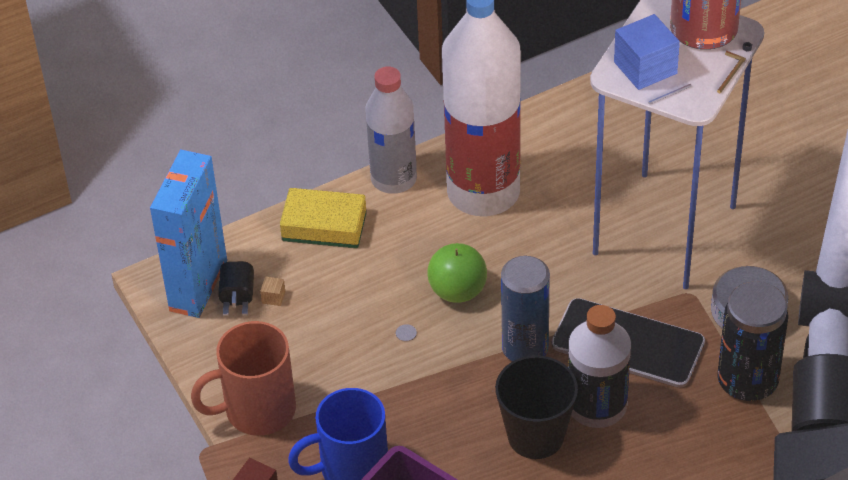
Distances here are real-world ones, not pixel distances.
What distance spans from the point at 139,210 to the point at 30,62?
1.148ft

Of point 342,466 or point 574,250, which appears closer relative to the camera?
point 342,466

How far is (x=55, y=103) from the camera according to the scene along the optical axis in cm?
373.6

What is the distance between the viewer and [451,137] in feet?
8.42

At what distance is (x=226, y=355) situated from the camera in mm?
2425

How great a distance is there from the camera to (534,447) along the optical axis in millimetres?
2387

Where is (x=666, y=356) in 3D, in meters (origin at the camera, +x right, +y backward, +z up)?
(0.271, -2.486, -0.130)

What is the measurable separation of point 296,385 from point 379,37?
4.671ft

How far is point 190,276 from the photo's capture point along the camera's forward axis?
8.196 ft

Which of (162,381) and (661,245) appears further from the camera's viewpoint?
(162,381)

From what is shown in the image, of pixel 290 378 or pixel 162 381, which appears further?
pixel 162 381

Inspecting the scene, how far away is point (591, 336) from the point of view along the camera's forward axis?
2.35m

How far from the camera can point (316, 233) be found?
2.60 meters

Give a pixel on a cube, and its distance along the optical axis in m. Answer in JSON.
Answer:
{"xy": [646, 51], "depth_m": 2.335}

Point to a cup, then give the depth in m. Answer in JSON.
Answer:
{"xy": [536, 404], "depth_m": 2.437}

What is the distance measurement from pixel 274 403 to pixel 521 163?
48.4 centimetres

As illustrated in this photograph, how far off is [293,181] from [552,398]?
1.26 metres

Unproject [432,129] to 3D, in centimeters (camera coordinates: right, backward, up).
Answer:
(1.4, -366.8, 18.2)

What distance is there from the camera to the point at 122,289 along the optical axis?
101.87 inches
